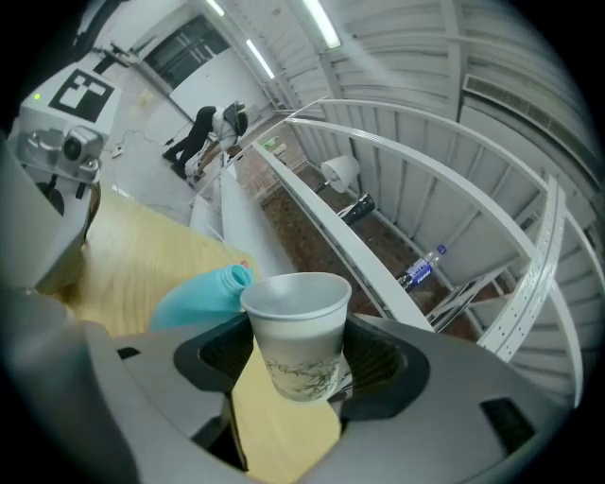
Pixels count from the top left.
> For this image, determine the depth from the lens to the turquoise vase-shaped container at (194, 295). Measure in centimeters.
9.7
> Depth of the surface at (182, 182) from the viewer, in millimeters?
1492
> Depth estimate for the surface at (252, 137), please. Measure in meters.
3.745
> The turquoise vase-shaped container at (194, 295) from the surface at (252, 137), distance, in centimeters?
512.5
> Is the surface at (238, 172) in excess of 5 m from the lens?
No
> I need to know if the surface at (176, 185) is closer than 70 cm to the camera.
No
